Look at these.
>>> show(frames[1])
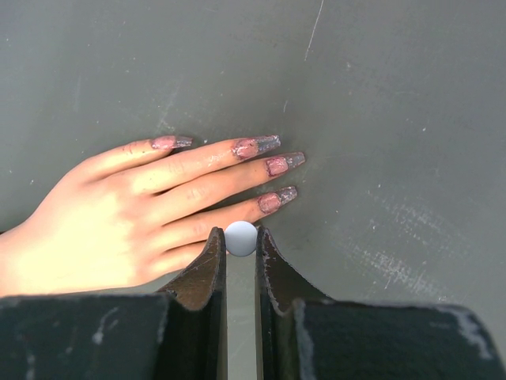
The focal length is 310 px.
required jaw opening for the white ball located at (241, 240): 0.013 m
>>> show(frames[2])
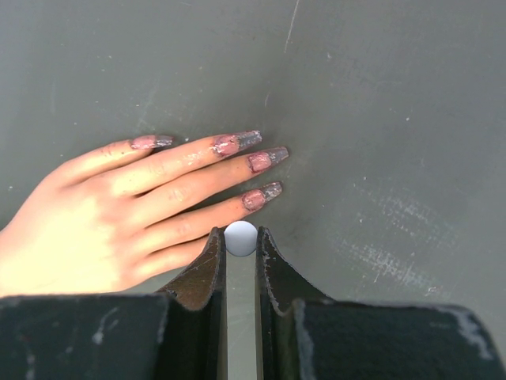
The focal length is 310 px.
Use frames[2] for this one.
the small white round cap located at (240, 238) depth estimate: 0.131 m
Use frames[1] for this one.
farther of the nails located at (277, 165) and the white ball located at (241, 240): the nails
